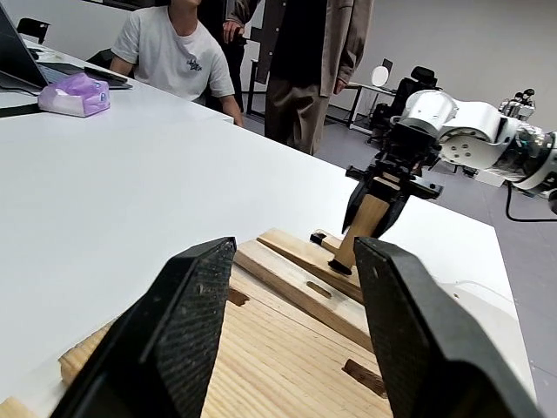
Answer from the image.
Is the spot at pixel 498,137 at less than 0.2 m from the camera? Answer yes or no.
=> no
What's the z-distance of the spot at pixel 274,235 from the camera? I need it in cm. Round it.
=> 33 cm
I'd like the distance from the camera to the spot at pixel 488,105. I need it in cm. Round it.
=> 31 cm
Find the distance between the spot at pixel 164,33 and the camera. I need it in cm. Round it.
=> 102 cm
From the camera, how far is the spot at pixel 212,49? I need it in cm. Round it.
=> 108 cm
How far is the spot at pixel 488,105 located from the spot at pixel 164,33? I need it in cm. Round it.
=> 117 cm
